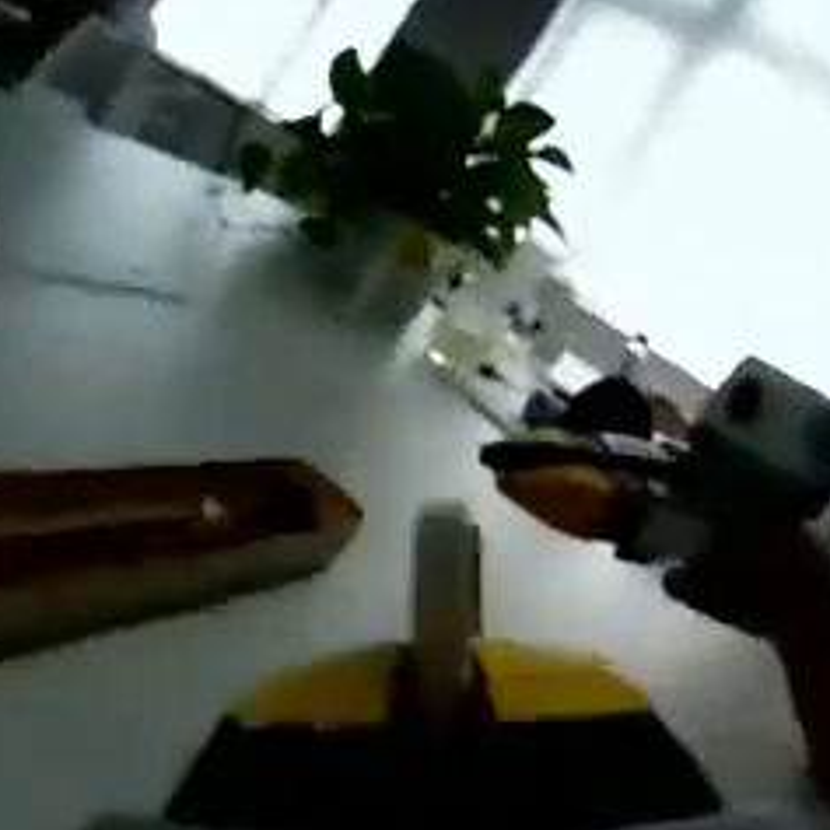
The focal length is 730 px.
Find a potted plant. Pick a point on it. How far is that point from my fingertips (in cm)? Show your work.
Where the fingertips would meet: pixel (432, 601), depth ≈ 12.4 cm
Potted plant: pixel (411, 173), depth ≈ 95.3 cm
Forward = object depth - fingertip depth = 95.3 - 12.4 = 82.9 cm
Right of the fingertips ≈ -4.4 cm
Down from the fingertips ≈ -24.3 cm
Straight-line distance = sqrt(forward^2 + right^2 + down^2) = sqrt(82.9^2 + (-4.4)^2 + (-24.3)^2) = 86.5 cm
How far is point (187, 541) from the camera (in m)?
0.245
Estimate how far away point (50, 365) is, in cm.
32.4
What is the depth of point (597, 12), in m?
2.643
